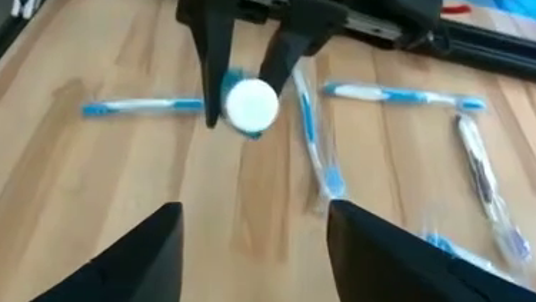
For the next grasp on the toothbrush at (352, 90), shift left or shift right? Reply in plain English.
I'd say right.
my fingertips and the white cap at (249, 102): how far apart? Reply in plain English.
The white cap at (249, 102) is 96 mm away.
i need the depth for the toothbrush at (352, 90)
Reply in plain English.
That's 483 mm.
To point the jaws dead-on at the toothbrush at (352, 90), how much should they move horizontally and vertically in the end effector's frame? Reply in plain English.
Go 125 mm right and 61 mm down.
